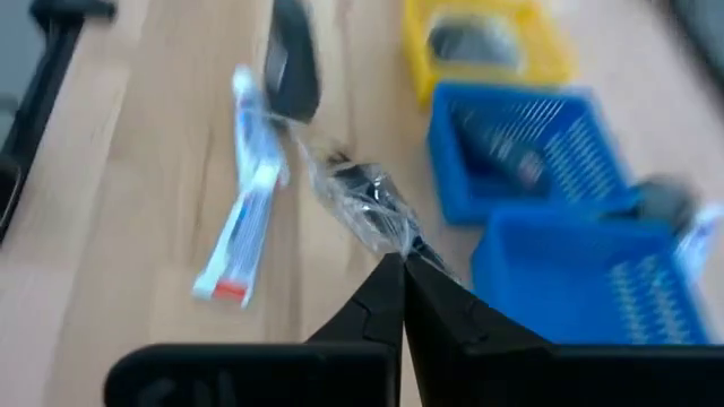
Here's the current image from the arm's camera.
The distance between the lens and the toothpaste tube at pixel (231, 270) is twenty-four centimetres.
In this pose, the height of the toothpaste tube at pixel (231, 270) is two centimetres.
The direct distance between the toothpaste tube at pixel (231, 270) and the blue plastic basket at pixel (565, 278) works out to twenty-six centimetres.
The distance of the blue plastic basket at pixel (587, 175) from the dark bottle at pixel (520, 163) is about eight centimetres.
